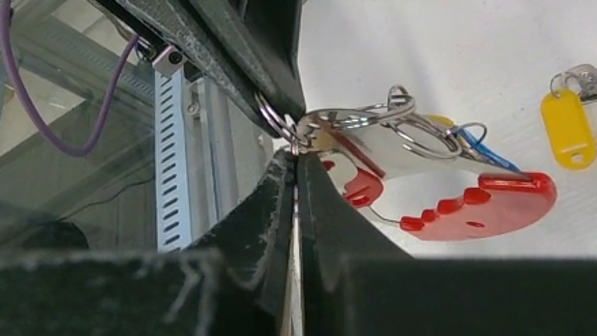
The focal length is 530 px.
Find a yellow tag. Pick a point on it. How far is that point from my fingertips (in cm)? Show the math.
Where the fingertips would meet: at (297, 161), depth: about 14.9 cm
Yellow tag: at (567, 128), depth: about 29.1 cm
Forward = object depth - fingertip depth = 29.1 - 14.9 = 14.2 cm
Right of the fingertips: about 14.8 cm
Down from the fingertips: about -0.1 cm
Total distance = sqrt(forward^2 + right^2 + down^2) = sqrt(14.2^2 + 14.8^2 + (-0.1)^2) = 20.5 cm
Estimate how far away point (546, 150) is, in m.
0.299
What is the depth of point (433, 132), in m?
0.152
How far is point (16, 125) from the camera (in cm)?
75.7
